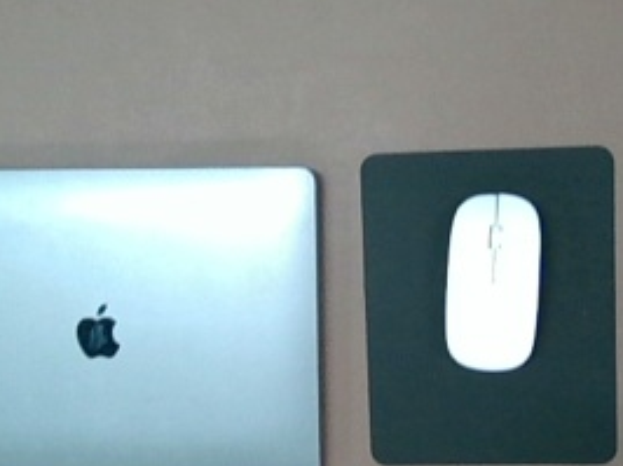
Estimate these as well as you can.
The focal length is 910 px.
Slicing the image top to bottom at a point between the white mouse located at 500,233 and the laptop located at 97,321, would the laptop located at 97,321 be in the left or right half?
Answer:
left
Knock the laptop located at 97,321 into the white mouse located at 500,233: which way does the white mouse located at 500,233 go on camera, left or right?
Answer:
right
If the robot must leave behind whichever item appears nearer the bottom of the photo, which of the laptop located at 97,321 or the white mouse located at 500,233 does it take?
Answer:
the white mouse
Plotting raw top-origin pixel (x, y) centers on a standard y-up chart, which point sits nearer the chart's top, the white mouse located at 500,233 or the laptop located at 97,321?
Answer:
the laptop
